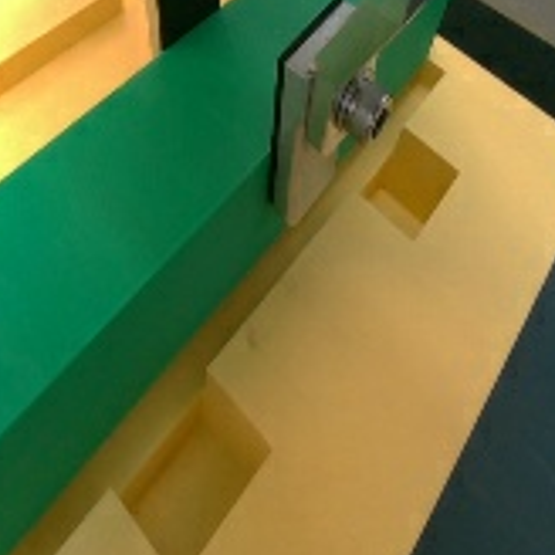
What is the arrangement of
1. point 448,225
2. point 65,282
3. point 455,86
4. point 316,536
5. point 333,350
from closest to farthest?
1. point 65,282
2. point 316,536
3. point 333,350
4. point 448,225
5. point 455,86

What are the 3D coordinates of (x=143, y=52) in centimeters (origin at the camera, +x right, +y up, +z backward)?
(-5.3, 6.7, -20.1)

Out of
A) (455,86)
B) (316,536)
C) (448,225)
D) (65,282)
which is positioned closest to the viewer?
(65,282)

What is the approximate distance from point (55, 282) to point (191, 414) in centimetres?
5.8

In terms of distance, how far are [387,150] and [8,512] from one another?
0.505ft

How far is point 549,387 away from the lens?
0.22 metres

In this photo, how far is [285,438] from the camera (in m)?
0.14

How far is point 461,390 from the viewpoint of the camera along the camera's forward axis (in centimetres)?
15.0

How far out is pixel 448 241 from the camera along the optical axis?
17.3cm

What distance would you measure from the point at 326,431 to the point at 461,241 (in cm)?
6.9

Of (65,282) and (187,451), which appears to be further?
(187,451)

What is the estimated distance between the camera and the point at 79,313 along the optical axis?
0.10 m

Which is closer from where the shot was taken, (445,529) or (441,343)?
(441,343)

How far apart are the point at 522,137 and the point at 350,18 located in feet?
0.38

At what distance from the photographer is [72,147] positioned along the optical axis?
11.5 cm

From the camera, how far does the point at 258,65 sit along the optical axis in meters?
0.14

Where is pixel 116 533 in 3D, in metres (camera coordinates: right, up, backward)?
(-0.036, -0.043, -0.117)

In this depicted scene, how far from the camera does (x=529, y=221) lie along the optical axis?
0.18m

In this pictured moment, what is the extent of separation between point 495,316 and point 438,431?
37 millimetres

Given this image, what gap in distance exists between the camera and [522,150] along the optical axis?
19.8 cm

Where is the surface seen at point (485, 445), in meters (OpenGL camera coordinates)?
(0.076, -0.046, -0.208)

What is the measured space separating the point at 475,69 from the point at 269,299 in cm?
12.2
